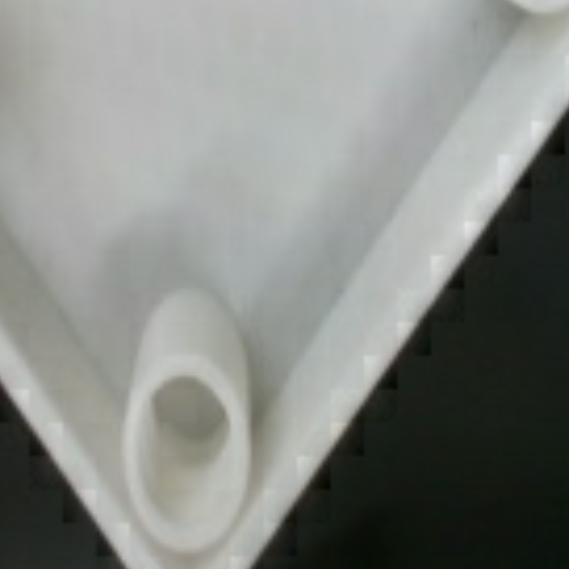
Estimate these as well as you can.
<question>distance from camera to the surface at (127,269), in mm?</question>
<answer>190 millimeters</answer>
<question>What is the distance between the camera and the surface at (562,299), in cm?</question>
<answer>19.8 centimeters</answer>
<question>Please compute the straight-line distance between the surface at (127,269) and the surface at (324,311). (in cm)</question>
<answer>5.8 centimeters</answer>
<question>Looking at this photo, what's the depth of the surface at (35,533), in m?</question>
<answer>0.204 meters</answer>
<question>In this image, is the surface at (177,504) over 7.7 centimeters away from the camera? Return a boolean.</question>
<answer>true</answer>
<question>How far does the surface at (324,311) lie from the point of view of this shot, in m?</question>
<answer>0.195 meters</answer>
